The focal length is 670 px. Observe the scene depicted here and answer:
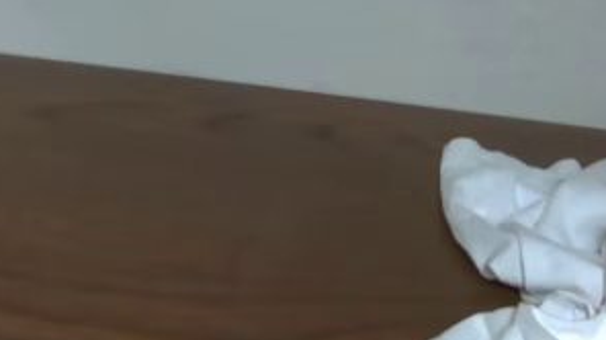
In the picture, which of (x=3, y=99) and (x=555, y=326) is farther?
(x=3, y=99)

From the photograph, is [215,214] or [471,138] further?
[471,138]

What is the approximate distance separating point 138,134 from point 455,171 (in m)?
0.243

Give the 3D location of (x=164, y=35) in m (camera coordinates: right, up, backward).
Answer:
(-0.124, 0.120, -0.584)

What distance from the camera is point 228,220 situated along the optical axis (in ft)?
1.403

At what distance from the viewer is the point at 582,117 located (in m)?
0.665

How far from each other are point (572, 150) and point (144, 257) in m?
0.416

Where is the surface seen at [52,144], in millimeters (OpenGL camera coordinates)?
(-181, 19, -464)

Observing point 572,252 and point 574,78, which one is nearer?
point 572,252

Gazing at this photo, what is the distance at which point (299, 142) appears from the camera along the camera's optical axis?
0.536 m

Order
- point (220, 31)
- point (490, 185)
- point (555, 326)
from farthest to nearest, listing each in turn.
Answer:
point (220, 31)
point (490, 185)
point (555, 326)

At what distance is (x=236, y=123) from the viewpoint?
0.544m

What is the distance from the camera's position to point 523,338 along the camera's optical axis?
333mm

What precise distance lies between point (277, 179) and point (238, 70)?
0.541 feet

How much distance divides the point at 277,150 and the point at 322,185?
0.054 m

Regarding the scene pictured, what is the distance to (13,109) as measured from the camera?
0.497m

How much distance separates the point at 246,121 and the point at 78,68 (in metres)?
0.165

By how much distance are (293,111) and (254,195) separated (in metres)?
0.146

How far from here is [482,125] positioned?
2.063 ft

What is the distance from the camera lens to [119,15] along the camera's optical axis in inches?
22.47

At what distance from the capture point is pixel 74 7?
0.564 m

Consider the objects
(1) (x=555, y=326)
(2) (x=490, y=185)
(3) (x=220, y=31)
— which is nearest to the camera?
(1) (x=555, y=326)

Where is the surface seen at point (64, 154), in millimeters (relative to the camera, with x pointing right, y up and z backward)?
(-169, 11, -456)
